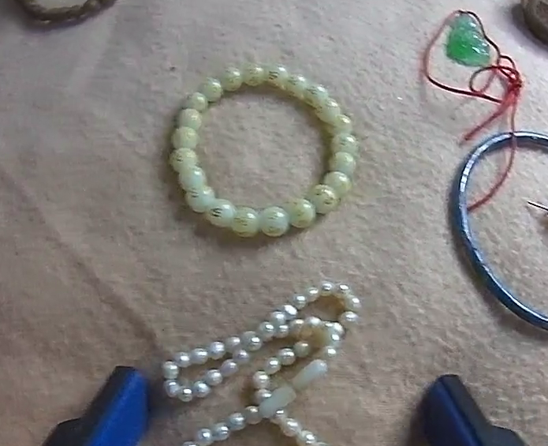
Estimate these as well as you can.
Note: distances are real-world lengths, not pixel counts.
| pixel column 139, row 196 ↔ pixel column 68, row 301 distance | 0.04 meters |
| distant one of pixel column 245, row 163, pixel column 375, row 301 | pixel column 245, row 163 |
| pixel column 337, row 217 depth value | 0.13 meters |
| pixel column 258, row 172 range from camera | 0.14 meters |
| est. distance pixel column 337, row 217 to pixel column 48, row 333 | 0.09 meters |
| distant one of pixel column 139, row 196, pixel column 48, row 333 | pixel column 139, row 196 |
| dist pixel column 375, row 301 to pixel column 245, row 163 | 0.06 meters |
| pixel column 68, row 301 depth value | 0.12 meters |
